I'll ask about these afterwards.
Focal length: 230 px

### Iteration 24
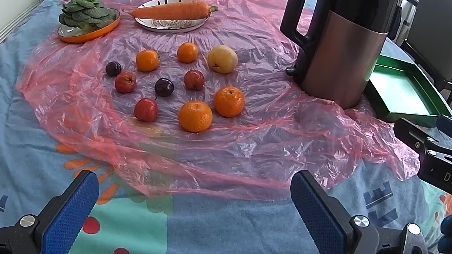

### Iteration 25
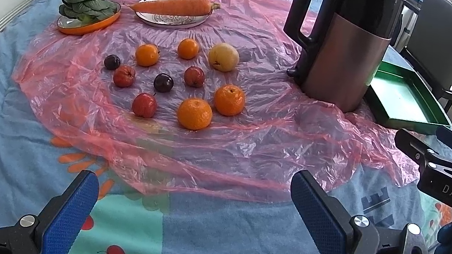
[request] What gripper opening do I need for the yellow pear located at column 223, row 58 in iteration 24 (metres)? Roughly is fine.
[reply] 0.05
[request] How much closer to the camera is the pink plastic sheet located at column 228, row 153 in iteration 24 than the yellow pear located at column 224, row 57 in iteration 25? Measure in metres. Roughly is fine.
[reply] 0.09
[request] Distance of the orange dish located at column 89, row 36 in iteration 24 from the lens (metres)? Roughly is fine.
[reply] 0.47
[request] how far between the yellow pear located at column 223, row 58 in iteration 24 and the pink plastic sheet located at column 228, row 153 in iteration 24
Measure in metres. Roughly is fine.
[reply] 0.17
